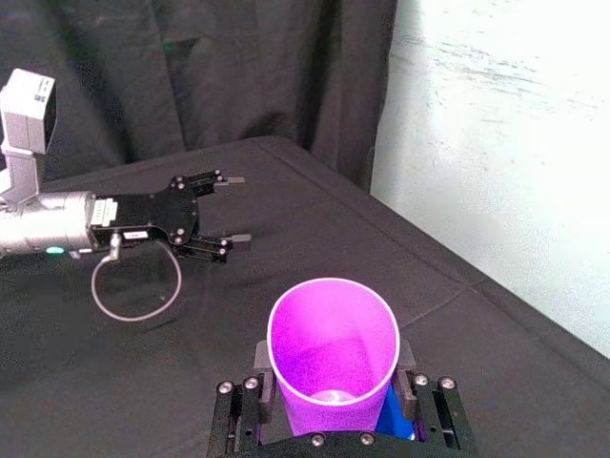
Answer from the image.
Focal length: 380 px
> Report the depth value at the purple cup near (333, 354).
The camera is 0.199 meters from the purple cup near (333, 354).
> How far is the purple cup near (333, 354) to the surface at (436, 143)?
It comes to 0.738 meters.
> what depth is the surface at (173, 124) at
Looks like 0.792 meters.
